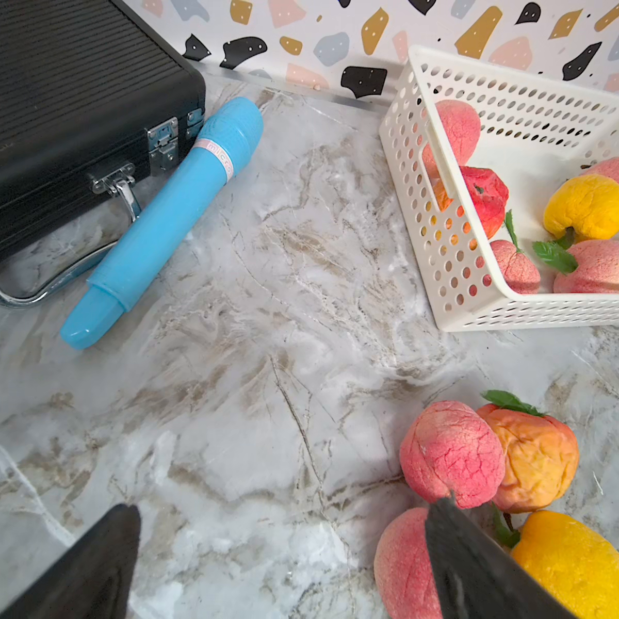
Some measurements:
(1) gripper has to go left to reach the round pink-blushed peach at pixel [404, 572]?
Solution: no
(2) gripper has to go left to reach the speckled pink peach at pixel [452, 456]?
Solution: no
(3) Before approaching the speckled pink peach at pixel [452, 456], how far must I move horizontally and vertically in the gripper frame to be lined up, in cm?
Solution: right by 10.3 centimetres, down by 7.6 centimetres
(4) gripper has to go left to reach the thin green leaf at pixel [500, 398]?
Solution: no
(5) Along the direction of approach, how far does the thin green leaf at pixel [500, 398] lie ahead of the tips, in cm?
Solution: around 14.9 centimetres
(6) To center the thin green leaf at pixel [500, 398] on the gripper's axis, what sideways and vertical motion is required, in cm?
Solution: right by 16.5 centimetres, down by 7.9 centimetres
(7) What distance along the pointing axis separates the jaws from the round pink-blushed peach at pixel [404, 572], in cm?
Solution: around 5.1 centimetres
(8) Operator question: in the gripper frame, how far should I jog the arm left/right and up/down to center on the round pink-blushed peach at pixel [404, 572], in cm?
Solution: right by 6.7 centimetres, down by 11.5 centimetres
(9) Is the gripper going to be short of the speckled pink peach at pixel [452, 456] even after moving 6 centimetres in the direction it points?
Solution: yes
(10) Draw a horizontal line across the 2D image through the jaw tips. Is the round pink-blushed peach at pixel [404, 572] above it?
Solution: no
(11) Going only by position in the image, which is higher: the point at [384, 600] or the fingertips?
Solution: the fingertips
